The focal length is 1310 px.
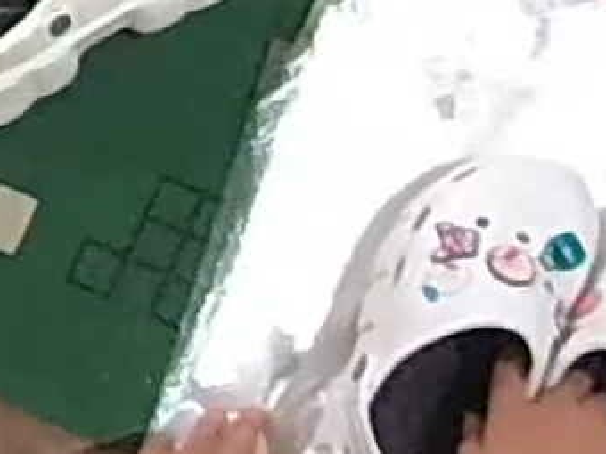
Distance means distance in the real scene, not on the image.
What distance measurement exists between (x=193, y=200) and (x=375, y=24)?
0.498ft

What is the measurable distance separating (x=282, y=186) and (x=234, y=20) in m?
0.136

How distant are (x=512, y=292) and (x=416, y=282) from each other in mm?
51

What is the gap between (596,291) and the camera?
28.90 inches

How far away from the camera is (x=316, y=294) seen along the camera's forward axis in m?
0.796

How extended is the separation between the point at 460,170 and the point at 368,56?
8.7 centimetres

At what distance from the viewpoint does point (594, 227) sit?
75.6cm

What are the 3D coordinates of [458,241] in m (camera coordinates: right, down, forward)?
(0.084, 0.008, 0.735)

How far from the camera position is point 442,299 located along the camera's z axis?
2.338 ft

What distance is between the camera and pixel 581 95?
2.714 ft

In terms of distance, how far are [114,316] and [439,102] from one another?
0.764ft

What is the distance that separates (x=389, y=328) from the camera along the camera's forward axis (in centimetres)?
72.2

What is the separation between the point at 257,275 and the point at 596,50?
0.830 ft

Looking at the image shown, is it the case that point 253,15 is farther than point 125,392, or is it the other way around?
point 253,15

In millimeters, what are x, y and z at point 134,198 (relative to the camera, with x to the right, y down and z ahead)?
(-104, -18, 802)

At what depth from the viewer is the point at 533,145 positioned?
32.33 inches

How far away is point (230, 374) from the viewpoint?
777 millimetres

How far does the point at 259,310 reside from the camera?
0.779 m

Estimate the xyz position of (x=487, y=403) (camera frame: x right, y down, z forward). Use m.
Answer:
(0.097, 0.093, 0.711)
